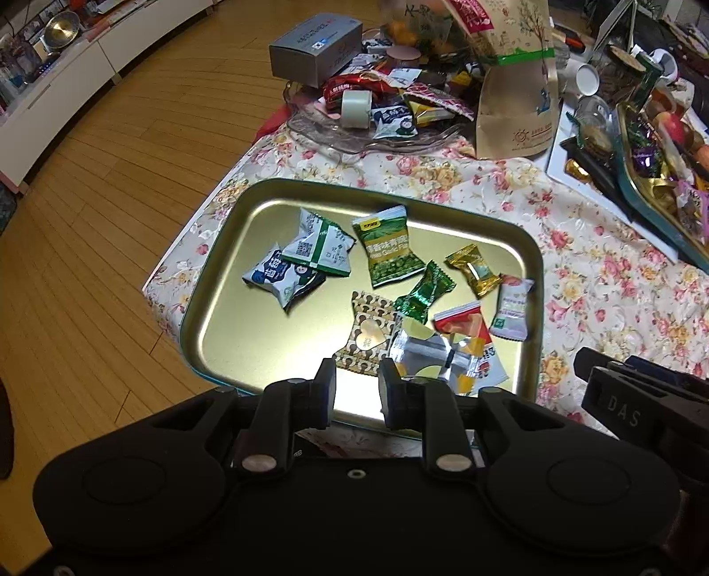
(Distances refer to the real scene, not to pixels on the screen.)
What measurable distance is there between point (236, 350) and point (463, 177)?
0.29 meters

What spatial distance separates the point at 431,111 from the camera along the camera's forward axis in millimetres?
336

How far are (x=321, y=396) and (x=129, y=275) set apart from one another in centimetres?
80.9

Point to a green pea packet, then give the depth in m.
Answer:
[390, 253], 0.307 m

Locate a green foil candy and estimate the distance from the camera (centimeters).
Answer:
(426, 293), 28.9 centimeters

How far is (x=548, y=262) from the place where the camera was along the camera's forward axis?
31.3cm

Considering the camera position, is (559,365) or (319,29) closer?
(559,365)

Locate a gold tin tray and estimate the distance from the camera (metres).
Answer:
(222, 337), 0.288 metres

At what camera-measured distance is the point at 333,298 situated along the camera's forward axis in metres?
0.31

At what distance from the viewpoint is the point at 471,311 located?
292 millimetres

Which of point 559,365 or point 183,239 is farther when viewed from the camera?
point 183,239

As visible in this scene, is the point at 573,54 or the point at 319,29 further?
the point at 573,54

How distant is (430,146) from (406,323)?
201 millimetres

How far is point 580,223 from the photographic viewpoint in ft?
1.07

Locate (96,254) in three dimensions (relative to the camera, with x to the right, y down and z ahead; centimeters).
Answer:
(-73.6, -9.7, 71.4)

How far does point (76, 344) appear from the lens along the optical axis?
0.62 meters

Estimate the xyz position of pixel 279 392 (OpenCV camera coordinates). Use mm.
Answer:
(-23, 31, 92)

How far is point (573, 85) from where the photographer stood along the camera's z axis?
34.3 cm

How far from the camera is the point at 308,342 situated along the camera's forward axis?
29.1 cm

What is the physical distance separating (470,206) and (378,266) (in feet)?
0.42

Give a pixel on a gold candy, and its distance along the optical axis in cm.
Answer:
(472, 268), 30.1 cm
